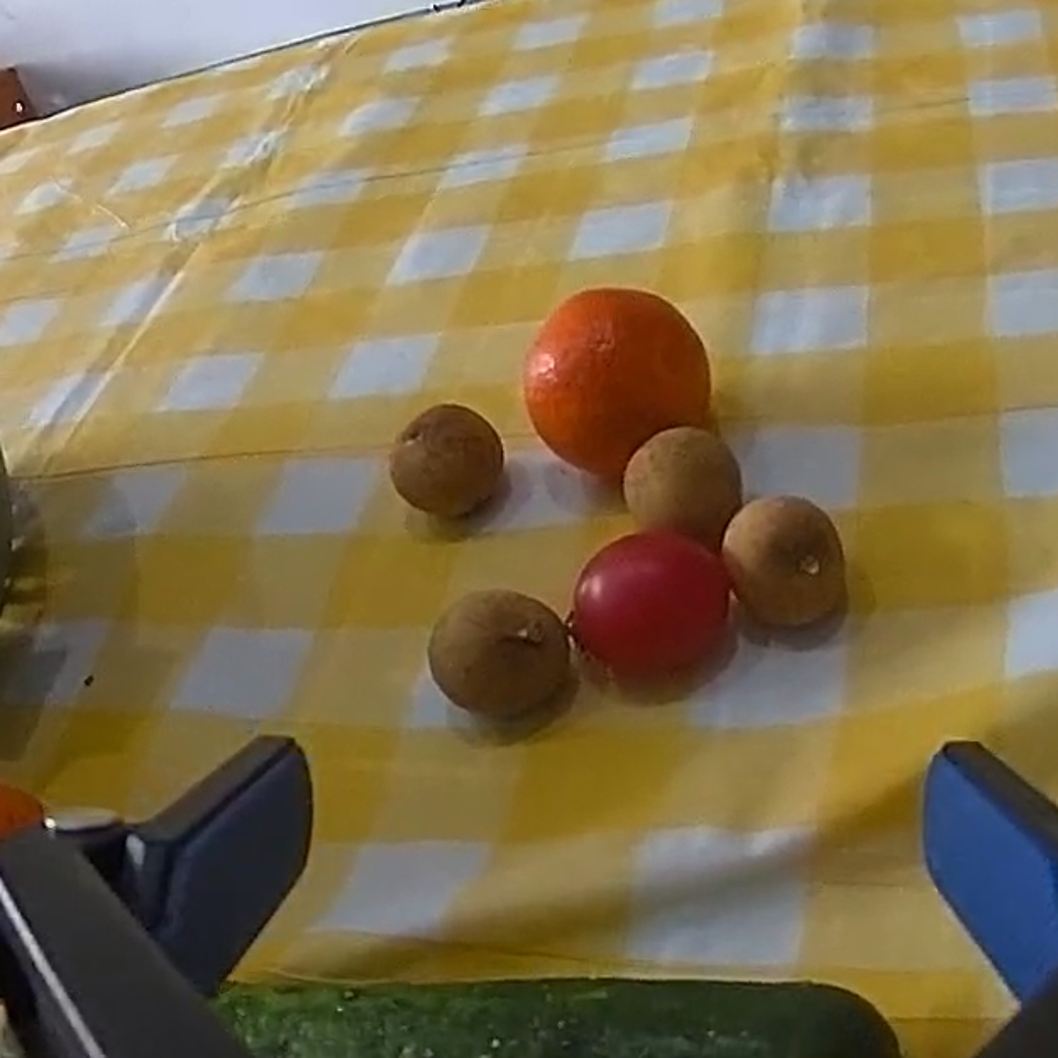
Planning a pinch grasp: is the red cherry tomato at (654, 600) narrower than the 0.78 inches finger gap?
no
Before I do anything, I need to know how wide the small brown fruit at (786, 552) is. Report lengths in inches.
Looks like 0.9 inches.
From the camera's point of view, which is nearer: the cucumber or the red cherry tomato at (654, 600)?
Should be the cucumber.
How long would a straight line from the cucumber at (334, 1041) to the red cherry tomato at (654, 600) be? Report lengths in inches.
4.3 inches
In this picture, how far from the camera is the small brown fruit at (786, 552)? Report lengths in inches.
Around 9.8 inches.
